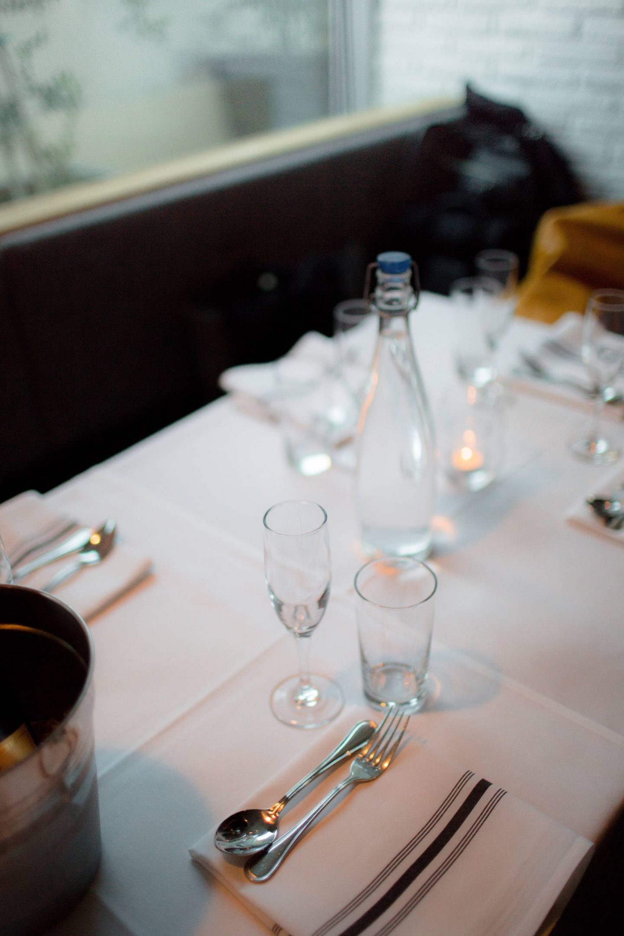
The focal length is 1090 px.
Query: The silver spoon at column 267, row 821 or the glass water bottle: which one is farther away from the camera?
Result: the glass water bottle
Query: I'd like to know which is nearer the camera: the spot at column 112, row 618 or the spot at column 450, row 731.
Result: the spot at column 450, row 731
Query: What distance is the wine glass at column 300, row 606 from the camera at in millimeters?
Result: 836 mm
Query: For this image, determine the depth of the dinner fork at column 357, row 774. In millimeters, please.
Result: 785 mm
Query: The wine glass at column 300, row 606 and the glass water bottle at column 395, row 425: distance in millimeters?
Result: 230 mm
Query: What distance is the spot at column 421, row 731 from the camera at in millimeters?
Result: 832 mm
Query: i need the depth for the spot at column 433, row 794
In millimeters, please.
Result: 770 mm
